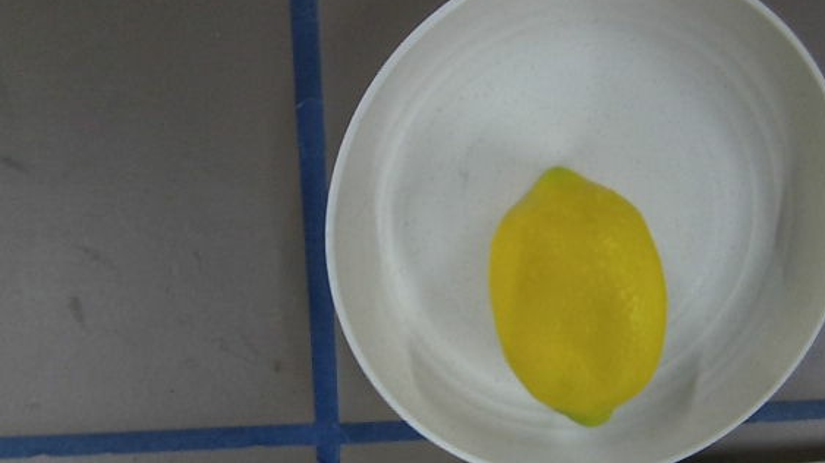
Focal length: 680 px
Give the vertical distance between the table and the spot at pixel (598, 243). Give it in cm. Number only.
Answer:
4.9
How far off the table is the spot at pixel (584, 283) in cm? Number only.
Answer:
5.1
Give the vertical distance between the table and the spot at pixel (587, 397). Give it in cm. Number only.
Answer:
5.1
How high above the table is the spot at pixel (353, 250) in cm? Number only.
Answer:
1.7
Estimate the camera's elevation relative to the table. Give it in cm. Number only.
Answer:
26.3
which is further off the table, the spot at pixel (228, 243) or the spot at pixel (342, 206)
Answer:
spot at pixel (342, 206)
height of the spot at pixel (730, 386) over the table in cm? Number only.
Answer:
1.8
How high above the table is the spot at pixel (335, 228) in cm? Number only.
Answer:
2.6
